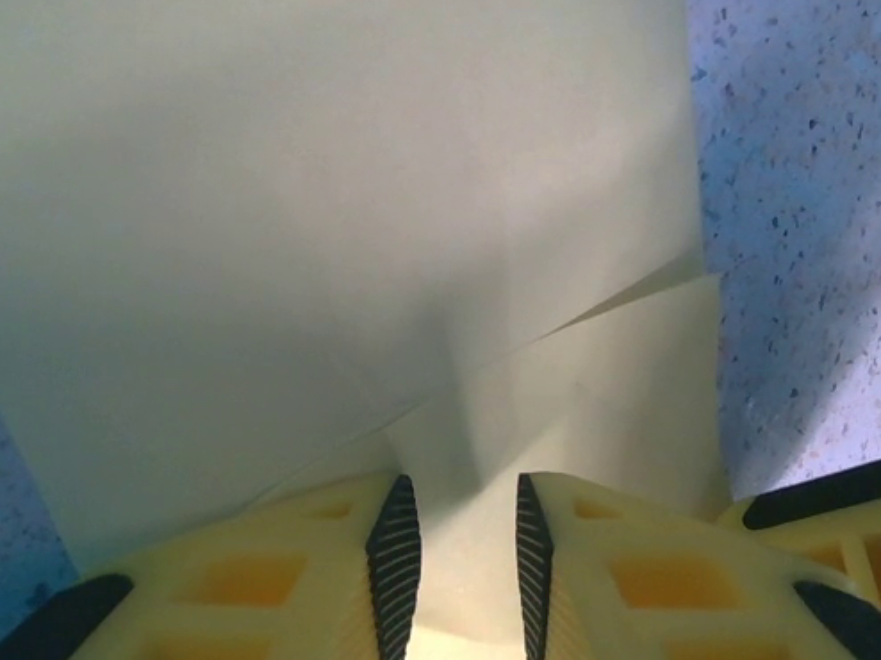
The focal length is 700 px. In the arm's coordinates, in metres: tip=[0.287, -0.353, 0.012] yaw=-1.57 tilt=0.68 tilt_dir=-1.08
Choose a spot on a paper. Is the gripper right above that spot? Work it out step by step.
Paper: at (325, 91)
Going straight down, the gripper lands at: (441, 492)
Error right in the image ≈ -0.015 m
Error up in the image ≈ 0.054 m
Image right, in the arm's axes = (cos(yaw), sin(yaw)) = (cos(-1.57), sin(-1.57)) = (0.001, -1.000)
Image up, in the arm's axes = (-sin(yaw), cos(yaw)) = (1.000, 0.001)
Move = error right * image right + error up * image up = -0.015 * (0.001, -1.000) + 0.054 * (1.000, 0.001) = (0.054, 0.015) m
Goal = tip + move = (0.287, -0.353) + (0.054, 0.015) = (0.341, -0.338) m
Distance to move = sqrt(0.054^2 + 0.015^2) = 0.056 m
Lined up (within 0.02 m)? 0.056 >= 0.02, so no
